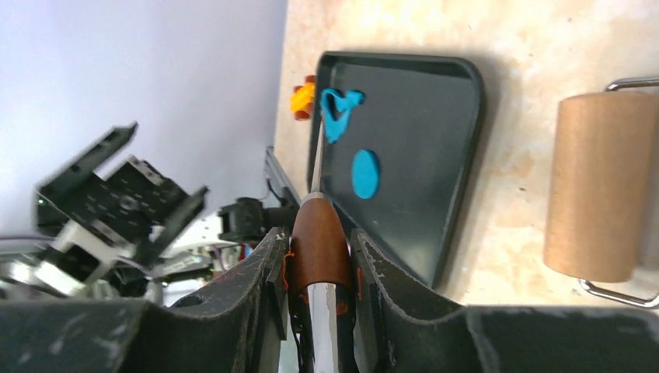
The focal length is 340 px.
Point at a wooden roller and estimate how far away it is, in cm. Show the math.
Pixel: (607, 120)
Endpoints: (588, 280), (611, 92)
Apparent size = sqrt((611 - 588)^2 + (280 - 92)^2) = 189 px
Actual size: about 9.4 cm
Depth = focal length * actual size / apparent size = 340 * 9.4 / 189 = 16.9 cm
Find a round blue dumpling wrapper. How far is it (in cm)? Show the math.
Pixel: (364, 162)
Endpoints: (366, 149), (366, 198)
Apparent size = 198 - 149 = 49 px
Actual size: about 6.4 cm
Depth = focal length * actual size / apparent size = 340 * 6.4 / 49 = 44.4 cm
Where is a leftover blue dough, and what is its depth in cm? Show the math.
Pixel: (346, 102)
Endpoints: (338, 139), (342, 96)
Apparent size = sqrt((342 - 338)^2 + (139 - 96)^2) = 43 px
Actual size: about 6.5 cm
Depth = focal length * actual size / apparent size = 340 * 6.5 / 43 = 51.4 cm
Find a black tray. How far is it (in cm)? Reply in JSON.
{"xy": [417, 118], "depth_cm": 34.7}
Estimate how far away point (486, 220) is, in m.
0.27
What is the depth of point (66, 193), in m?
0.34
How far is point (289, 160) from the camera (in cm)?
76.8
